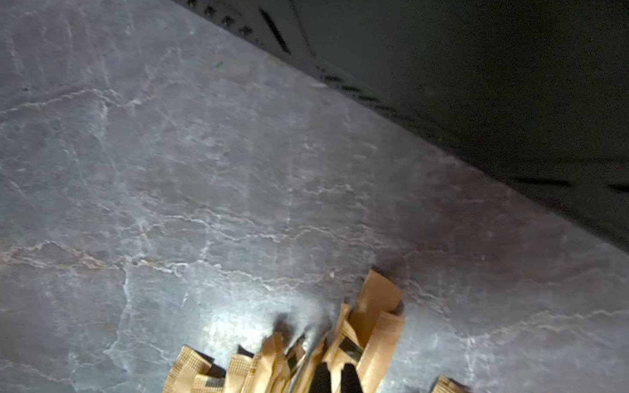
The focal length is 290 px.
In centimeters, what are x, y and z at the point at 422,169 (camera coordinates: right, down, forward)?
(4.1, -0.9, 10.8)

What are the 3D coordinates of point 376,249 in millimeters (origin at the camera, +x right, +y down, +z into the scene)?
(25, 20, 114)

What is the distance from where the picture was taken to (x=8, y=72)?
129 millimetres

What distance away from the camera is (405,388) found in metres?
0.117

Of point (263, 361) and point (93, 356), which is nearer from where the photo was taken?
point (263, 361)

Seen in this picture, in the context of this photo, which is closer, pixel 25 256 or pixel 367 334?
pixel 367 334

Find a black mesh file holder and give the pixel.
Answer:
(559,96)

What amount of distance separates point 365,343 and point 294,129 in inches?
3.25

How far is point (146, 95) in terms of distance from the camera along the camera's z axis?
12.2cm

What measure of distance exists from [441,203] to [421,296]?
0.036 meters

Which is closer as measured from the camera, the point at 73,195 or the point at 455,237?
the point at 455,237

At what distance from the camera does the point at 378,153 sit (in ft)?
0.362

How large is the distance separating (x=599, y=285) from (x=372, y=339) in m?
0.090

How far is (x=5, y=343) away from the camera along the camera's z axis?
0.141 metres

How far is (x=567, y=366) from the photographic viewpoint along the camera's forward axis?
4.18 inches

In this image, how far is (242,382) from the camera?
123mm

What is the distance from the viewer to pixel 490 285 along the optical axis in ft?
0.355
